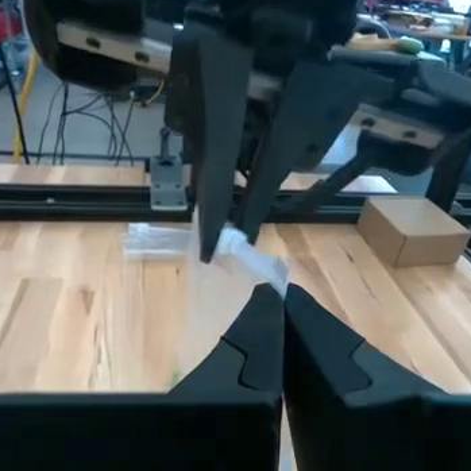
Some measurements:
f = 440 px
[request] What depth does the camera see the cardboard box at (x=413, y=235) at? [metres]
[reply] 0.564
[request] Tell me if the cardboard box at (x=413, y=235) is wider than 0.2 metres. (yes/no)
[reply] no
